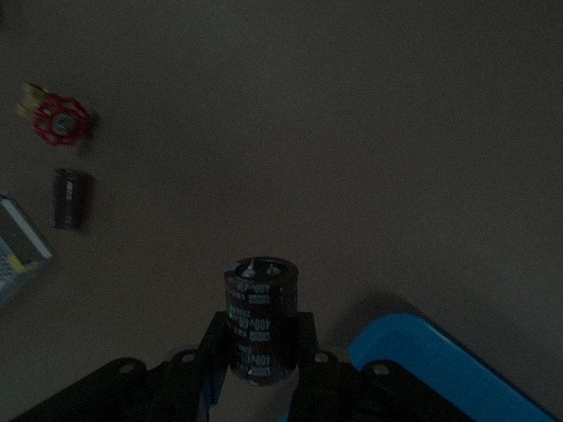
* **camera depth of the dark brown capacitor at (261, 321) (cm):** 12.7
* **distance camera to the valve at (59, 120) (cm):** 32.7
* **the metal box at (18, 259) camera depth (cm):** 35.6
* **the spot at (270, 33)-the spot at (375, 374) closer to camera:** spot at (375, 374)
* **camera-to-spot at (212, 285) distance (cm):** 35.7
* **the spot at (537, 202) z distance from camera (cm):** 28.9
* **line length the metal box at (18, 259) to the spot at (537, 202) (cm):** 50.5
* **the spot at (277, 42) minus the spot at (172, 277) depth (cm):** -5.3
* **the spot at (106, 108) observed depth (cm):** 35.3
